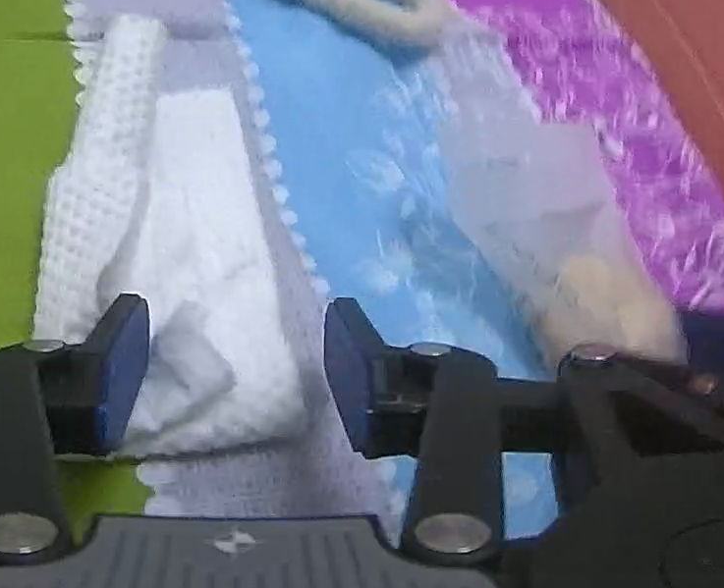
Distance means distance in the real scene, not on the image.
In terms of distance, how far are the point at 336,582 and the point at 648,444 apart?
0.050m

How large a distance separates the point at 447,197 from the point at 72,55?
0.129 m

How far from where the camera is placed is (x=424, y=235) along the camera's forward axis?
22.7cm

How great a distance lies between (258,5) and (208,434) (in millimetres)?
169

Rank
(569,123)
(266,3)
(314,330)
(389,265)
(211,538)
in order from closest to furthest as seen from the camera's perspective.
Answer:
1. (211,538)
2. (314,330)
3. (389,265)
4. (266,3)
5. (569,123)

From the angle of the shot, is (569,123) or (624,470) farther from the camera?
(569,123)

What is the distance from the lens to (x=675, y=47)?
31.3cm

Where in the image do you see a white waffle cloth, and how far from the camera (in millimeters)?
(182, 206), 189 millimeters

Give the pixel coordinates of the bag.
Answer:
(555, 196)

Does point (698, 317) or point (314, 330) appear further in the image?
point (698, 317)

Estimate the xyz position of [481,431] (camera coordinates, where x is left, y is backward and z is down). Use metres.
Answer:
(-0.014, -0.085, 0.016)

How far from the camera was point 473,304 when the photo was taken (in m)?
0.217

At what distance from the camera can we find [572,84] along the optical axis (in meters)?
0.297

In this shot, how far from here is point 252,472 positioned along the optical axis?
0.166 metres

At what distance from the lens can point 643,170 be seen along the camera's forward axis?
280mm

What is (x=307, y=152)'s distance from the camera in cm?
22.8

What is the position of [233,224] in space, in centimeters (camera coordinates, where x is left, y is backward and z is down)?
(3.5, -19.6, -1.9)

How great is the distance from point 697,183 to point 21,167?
245mm

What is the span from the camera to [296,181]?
221 millimetres
